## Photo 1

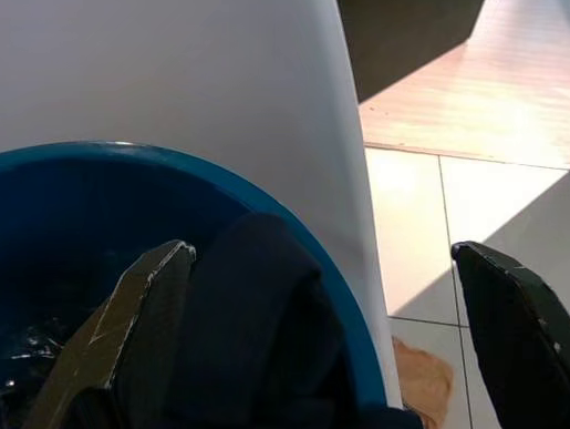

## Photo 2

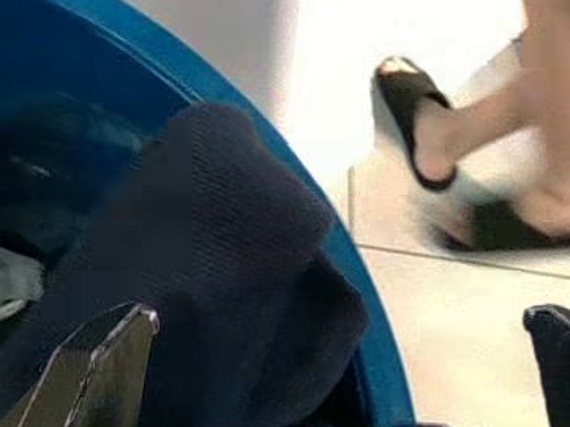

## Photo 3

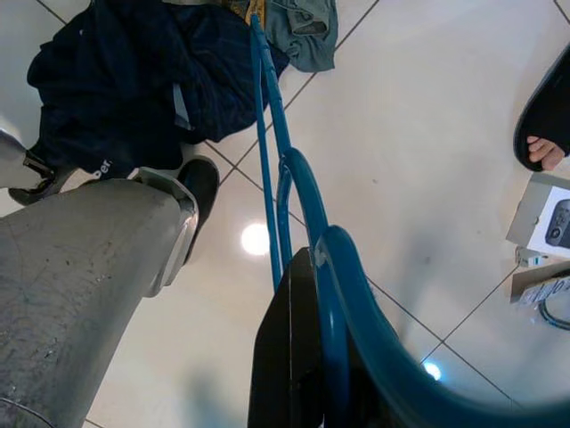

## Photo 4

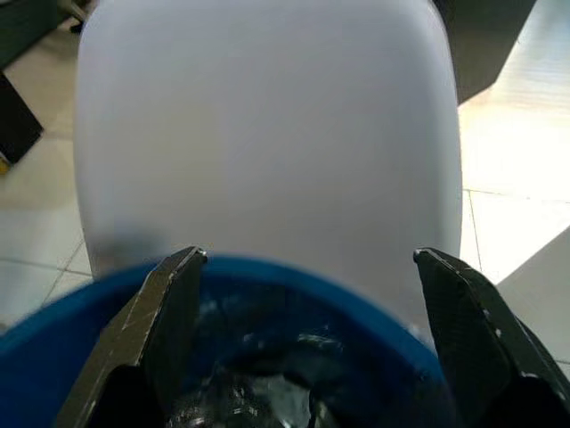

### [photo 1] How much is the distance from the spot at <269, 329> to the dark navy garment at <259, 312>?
I get 0.3 inches.

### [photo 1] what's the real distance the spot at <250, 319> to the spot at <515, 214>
Straight line: 45.3 inches.

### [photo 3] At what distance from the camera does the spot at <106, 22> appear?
About 18.3 inches.

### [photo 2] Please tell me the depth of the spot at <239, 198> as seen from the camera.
5.5 inches, roughly.

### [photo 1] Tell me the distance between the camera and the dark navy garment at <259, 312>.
Somewhere near 7.1 inches.

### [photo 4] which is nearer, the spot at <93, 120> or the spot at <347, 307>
The closer one is the spot at <347, 307>.

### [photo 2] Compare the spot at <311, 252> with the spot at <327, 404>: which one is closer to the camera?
The spot at <311, 252>, it seems.

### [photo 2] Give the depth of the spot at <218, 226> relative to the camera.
Its depth is about 5.5 inches.

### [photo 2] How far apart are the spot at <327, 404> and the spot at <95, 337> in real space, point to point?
About 3.8 inches, straight-line.

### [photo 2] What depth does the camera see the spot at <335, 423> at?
Depth: 6.6 inches.

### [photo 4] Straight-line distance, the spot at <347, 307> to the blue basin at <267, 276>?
Estimated: 2.0 inches.

